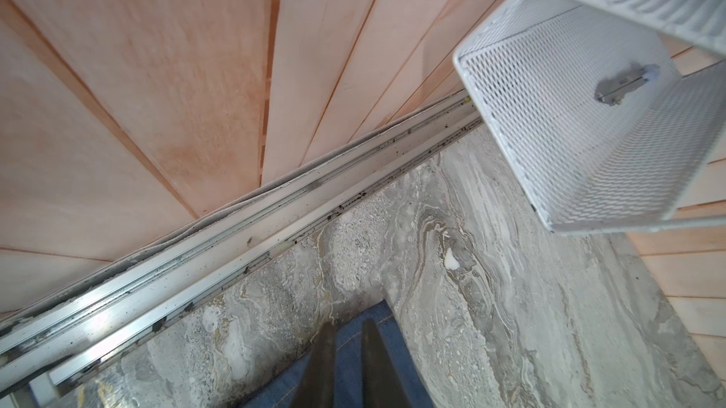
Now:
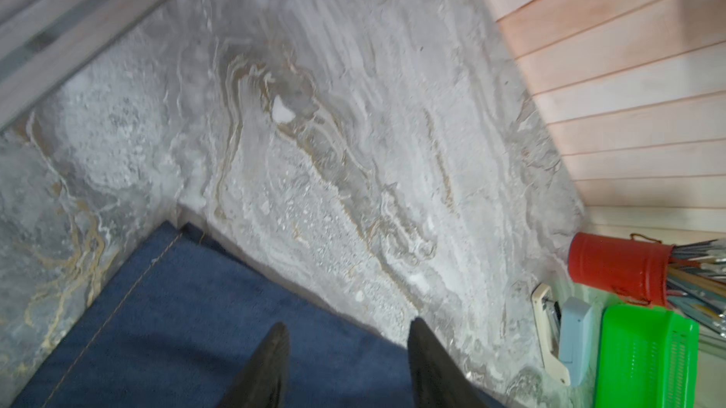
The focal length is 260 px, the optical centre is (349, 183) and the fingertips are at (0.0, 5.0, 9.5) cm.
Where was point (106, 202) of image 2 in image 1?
[338, 297]
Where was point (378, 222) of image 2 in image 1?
[518, 388]
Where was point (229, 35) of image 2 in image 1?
[427, 202]
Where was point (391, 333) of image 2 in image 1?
out of view
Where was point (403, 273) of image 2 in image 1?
out of view
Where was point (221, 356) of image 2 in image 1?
out of view
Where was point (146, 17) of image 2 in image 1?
[386, 185]
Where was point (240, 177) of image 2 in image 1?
[417, 305]
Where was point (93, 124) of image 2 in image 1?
[346, 242]
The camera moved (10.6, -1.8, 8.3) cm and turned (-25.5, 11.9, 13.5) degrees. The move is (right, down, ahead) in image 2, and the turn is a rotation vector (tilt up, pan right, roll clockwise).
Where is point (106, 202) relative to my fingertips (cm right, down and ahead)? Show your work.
Match in image 1: (338, 297)
Lens distortion: small
With the camera's turn undone = (338, 297) rotated by (25.5, -11.9, -13.5) degrees = (298, 182)
Disparity in x = 298 - 106 = 192 px
Pixels from centre = 298 - 349 = -51 px
Depth = (focal length · move right - pixels from centre · move ahead) / disparity = (260 · 10.6 - (-51) · 8.3) / 192 = (2756 - (-423.3)) / 192 = 3179.3 / 192 = 16.6 cm
Right of the camera = (x - centre x) · depth / focal length = (106 - 349) · 16.6 / 260 = -15.5 cm
Down from the camera = (y - centre y) · depth / focal length = (202 - 183) · 16.6 / 260 = 1.2 cm
Offset = (right, down, depth) - fingertips = (-15.5, 1.2, 16.6) - (0.0, 5.0, 9.5) = (-15.5, -3.8, 7.1) cm
Would closing now pinch that exact spot? no
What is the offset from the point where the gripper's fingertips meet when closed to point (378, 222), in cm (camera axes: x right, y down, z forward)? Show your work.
Match in image 1: (518, 388)
Lens distortion: small
With the camera's turn undone = (518, 388) rotated by (25.5, -11.9, -13.5) degrees = (449, 206)
Disparity in x = 449 - 378 = 71 px
Pixels from centre = 449 - 349 = 100 px
Depth = (focal length · move right - pixels from centre · move ahead) / disparity = (260 · 10.6 - 100 · 8.3) / 71 = (2756 - 830) / 71 = 1926 / 71 = 27.1 cm
Right of the camera ≈ 3.1 cm
Down from the camera ≈ 3.8 cm
Offset = (right, down, depth) - fingertips = (3.1, 3.8, 27.1) - (0.0, 5.0, 9.5) = (3.1, -1.2, 17.6) cm
Would closing now pinch that exact spot? no
